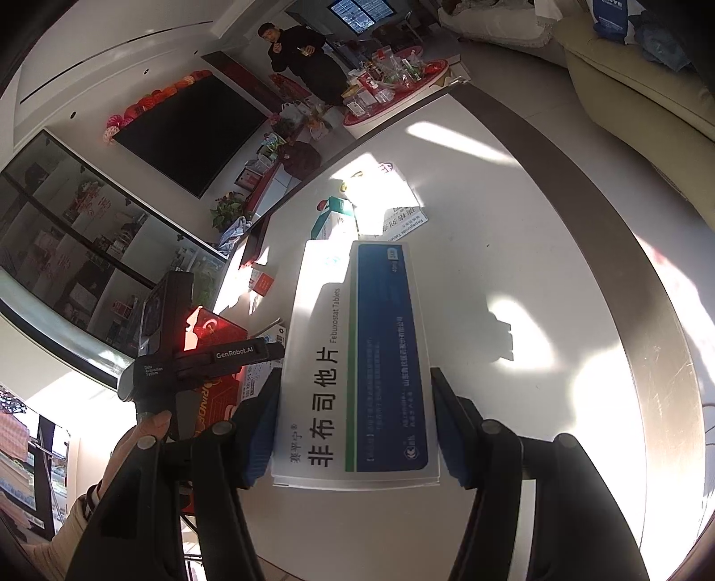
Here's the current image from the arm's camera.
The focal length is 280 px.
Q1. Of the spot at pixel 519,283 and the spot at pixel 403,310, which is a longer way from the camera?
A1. spot at pixel 519,283

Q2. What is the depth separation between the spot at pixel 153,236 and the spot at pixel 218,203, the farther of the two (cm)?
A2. 64.4

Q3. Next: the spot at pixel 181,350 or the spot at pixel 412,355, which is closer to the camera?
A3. spot at pixel 412,355

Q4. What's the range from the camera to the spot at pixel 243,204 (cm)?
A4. 215.6

